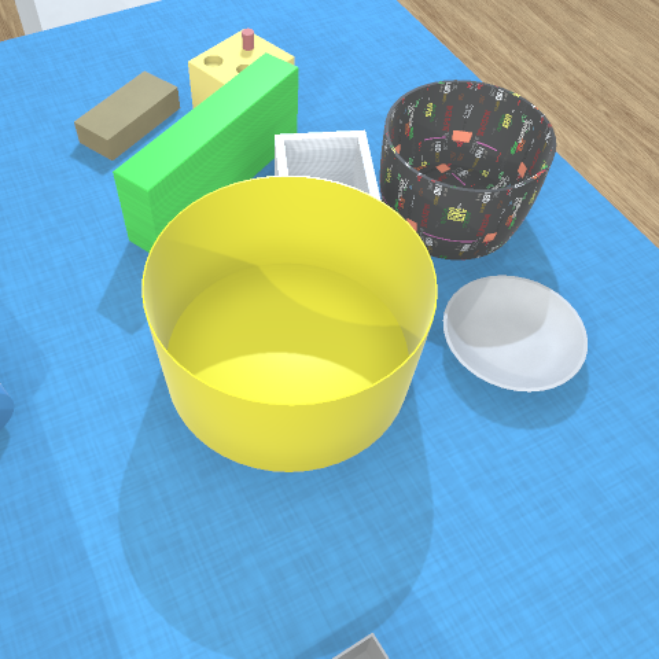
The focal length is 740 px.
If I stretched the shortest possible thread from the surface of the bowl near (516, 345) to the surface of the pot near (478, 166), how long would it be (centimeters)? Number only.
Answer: 3.1
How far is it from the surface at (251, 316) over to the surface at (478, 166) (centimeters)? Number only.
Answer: 28.2
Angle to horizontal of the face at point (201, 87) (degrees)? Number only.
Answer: 90
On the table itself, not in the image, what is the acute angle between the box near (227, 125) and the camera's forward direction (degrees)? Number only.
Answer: 30
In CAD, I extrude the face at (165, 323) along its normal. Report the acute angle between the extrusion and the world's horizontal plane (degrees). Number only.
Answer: 2
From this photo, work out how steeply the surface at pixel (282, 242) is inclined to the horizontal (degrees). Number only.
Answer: 88
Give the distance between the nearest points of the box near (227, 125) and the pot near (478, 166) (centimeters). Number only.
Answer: 10.3
